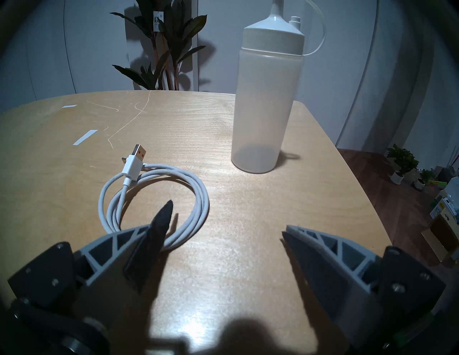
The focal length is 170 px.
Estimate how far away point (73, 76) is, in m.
1.368
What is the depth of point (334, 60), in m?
1.106
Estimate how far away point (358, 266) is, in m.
0.062
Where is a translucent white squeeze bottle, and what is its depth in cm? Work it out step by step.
Position in the image: (266, 98)
Edges: (237, 84), (297, 89)
Apparent size = √((297 - 237)² + (89 - 84)²) = 60 px
Actual size ≈ 4.8 cm
Distance from the camera = focal length · actual size / apparent size = 170 · 4.8 / 60 = 13.6 cm
